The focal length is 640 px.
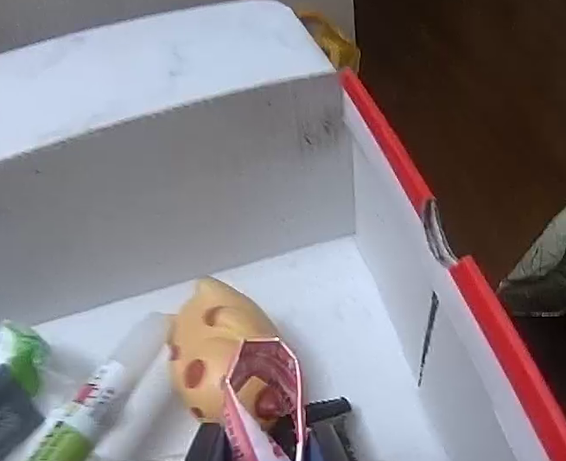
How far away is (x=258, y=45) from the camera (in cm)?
50.5

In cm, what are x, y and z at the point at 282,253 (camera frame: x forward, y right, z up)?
(34.9, -0.1, -1.3)

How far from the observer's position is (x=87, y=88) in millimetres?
493

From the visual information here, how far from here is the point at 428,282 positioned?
0.238 metres

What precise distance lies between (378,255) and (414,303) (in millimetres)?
51

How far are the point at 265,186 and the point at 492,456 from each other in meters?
0.168

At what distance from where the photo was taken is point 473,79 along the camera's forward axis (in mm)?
1703

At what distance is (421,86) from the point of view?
169.7cm

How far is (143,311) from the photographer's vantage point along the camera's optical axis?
0.335 metres

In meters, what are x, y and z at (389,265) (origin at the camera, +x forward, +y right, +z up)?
(0.293, 0.049, -0.016)

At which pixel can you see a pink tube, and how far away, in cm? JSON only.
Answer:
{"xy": [259, 433], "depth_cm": 14.0}

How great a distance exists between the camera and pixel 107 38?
0.546 m

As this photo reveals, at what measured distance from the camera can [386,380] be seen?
0.294 meters

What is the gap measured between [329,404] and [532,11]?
204.3 centimetres

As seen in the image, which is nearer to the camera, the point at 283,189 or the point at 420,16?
the point at 283,189

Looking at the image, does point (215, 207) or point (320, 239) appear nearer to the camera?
point (215, 207)

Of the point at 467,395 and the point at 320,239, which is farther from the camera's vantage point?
the point at 320,239

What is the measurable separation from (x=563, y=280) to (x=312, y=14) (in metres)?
0.959
